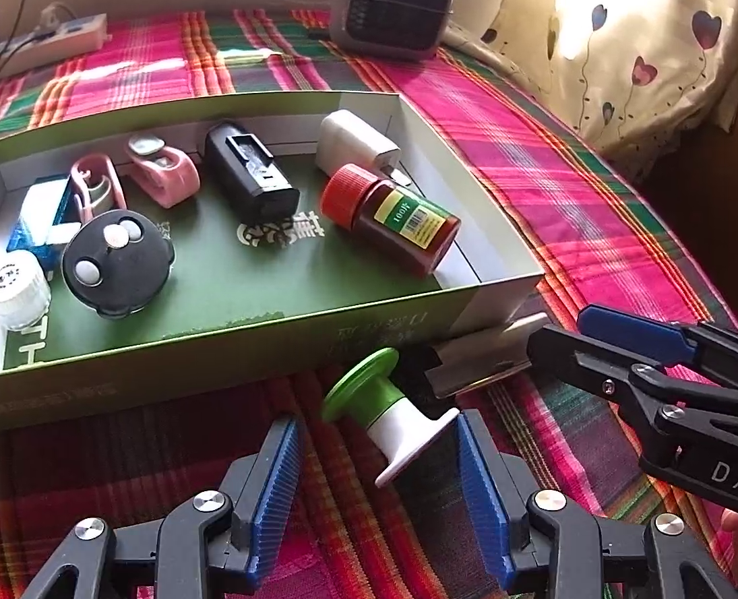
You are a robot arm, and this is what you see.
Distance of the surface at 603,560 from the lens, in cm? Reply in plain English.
Looking through the camera, the surface at 603,560 is about 5.9 cm away.
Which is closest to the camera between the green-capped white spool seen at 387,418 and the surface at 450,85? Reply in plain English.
Between the surface at 450,85 and the green-capped white spool seen at 387,418, the nearer to the camera turns out to be the green-capped white spool seen at 387,418.
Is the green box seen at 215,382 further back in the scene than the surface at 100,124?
no
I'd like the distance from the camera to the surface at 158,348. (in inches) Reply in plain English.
Seen from the camera, the surface at 158,348 lies at a depth of 3.9 in.
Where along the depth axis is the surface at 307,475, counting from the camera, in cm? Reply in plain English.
The camera is separated from the surface at 307,475 by 12.4 cm.
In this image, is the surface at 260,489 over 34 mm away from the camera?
yes
